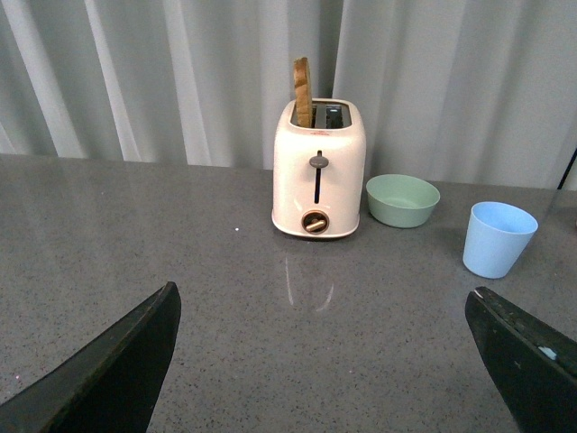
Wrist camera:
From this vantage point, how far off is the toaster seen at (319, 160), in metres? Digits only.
0.455

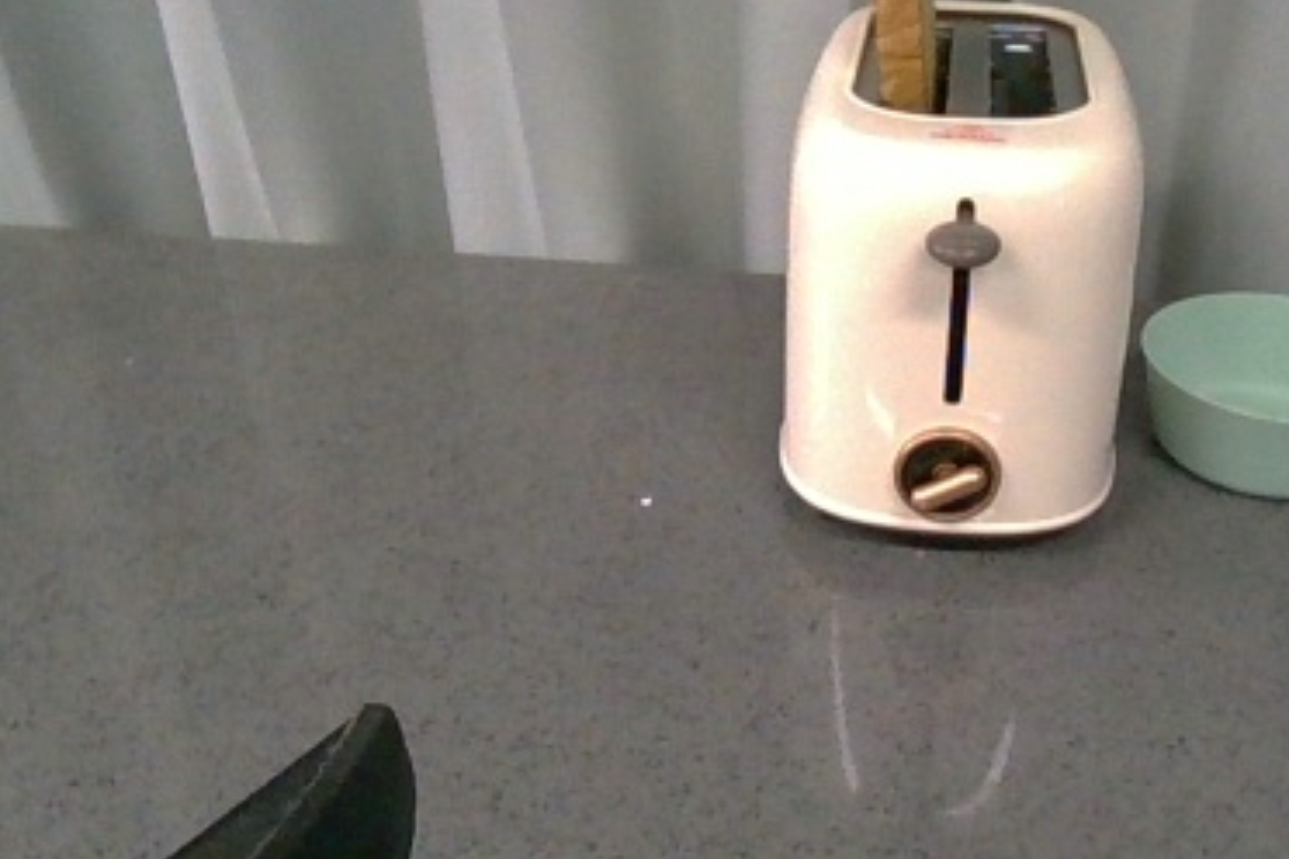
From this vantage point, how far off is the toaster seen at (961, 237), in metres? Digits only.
0.455

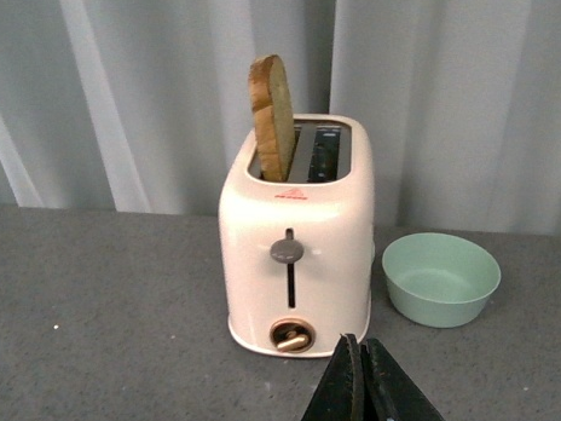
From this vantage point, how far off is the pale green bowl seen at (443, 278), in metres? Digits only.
0.553

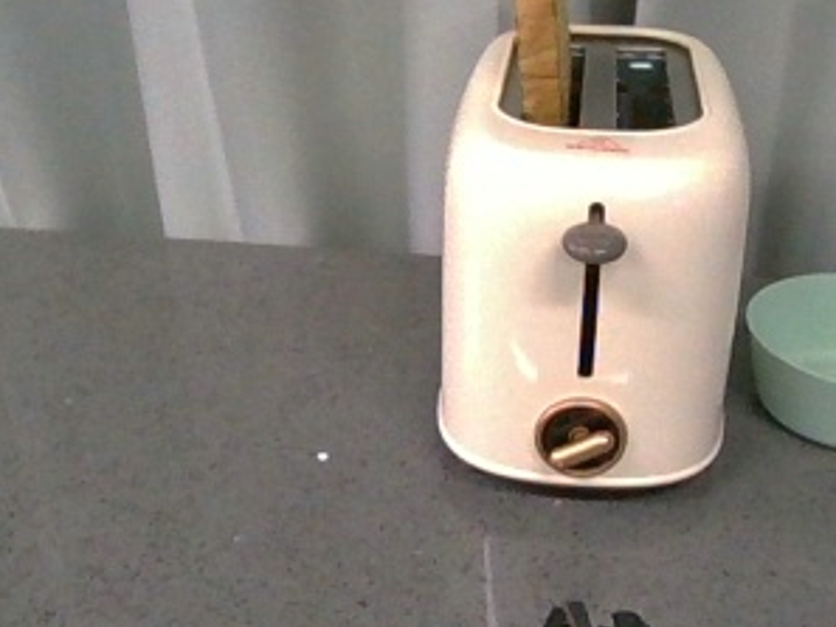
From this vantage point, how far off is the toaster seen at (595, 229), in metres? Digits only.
0.423

